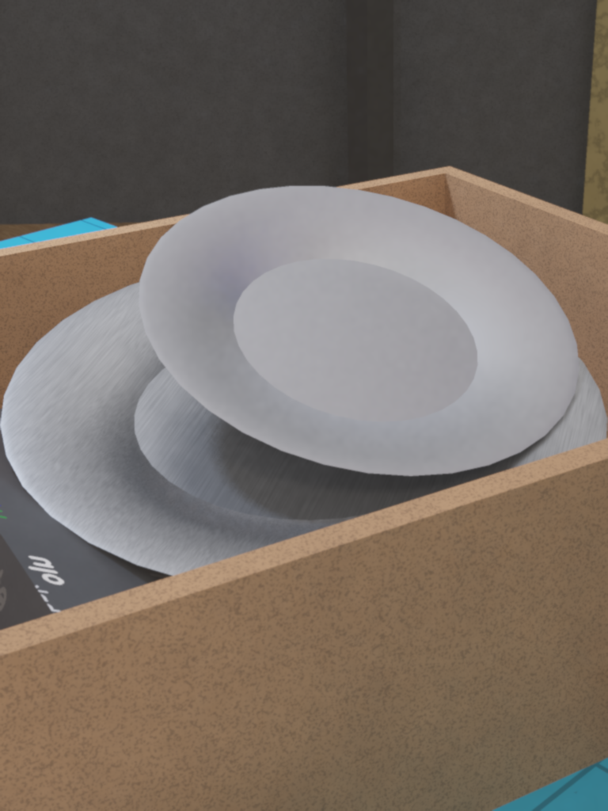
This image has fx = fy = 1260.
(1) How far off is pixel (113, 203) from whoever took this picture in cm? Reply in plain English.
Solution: Estimated at 315.5 centimetres.
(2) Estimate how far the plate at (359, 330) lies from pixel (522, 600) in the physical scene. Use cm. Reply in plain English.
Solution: Around 17.1 centimetres.
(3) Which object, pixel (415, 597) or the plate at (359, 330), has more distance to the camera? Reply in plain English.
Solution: I think the plate at (359, 330).
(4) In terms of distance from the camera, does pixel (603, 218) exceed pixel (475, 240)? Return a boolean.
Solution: True
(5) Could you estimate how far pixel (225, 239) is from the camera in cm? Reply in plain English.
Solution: It's about 53.9 centimetres away.
